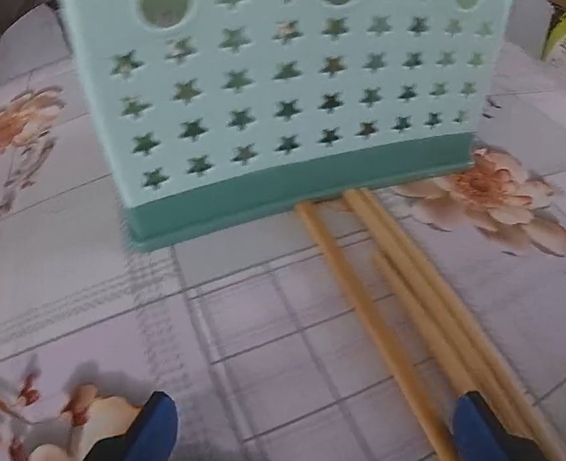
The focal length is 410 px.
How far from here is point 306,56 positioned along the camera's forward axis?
14.1 centimetres

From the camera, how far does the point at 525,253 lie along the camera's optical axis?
0.541ft

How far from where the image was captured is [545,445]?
0.332ft

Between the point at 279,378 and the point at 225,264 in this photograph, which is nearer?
the point at 279,378

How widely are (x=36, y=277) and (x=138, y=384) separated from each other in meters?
0.081

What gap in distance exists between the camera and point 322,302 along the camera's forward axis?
0.488 ft

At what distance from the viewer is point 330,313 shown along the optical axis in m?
0.145

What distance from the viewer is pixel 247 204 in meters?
0.178

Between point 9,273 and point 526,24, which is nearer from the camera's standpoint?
point 9,273

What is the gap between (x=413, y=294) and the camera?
0.147 metres

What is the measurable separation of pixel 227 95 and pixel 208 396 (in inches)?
4.07

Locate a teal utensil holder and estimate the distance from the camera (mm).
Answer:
[290,60], 140 mm

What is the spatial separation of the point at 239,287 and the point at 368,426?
71 mm

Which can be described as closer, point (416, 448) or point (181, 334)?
point (416, 448)

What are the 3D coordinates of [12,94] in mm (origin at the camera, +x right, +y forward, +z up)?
(-261, 318, 141)

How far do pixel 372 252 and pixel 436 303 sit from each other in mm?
35

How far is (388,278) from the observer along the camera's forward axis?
154 mm

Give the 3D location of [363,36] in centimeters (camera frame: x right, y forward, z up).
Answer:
(2.9, 14.2, 7.4)
